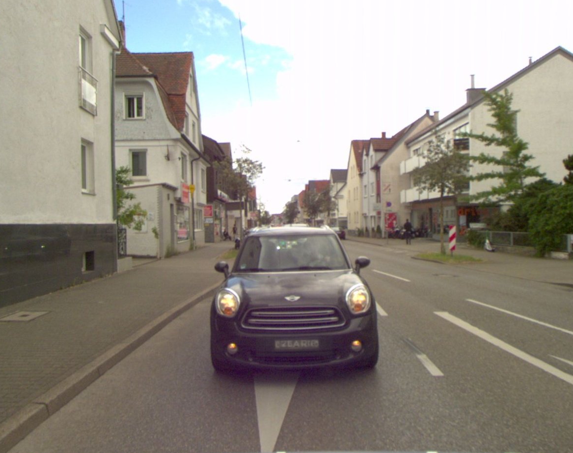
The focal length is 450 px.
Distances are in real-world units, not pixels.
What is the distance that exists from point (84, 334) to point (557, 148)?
105 ft

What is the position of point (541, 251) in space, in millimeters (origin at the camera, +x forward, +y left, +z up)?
(17965, -10141, -1002)

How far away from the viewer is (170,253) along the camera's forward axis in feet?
69.2

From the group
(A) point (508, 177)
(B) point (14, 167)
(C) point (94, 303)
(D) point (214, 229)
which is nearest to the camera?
(B) point (14, 167)

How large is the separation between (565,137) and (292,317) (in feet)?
106

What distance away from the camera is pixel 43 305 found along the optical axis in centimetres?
896

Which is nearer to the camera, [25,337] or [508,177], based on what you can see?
[25,337]

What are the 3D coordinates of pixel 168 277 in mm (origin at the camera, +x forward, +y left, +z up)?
(13908, 3742, -1607)

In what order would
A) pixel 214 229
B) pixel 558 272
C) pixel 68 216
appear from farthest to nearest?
pixel 214 229
pixel 558 272
pixel 68 216

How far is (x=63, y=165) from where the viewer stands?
34.1 feet

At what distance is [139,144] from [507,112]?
20.2 metres

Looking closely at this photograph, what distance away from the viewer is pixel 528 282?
12747 millimetres

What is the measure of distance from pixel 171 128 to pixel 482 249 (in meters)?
17.1

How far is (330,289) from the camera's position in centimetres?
502

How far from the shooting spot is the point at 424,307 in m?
8.77

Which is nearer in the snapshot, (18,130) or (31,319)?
(31,319)

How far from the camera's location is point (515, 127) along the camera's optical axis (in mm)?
24935

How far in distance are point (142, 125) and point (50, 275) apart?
14.6m

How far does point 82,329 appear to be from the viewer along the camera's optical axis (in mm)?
6988

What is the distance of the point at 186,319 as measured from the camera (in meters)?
8.28

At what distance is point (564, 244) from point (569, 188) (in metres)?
3.44

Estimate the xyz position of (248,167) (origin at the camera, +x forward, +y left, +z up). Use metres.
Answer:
(22.74, 2.00, 3.00)

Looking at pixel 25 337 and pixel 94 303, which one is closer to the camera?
pixel 25 337
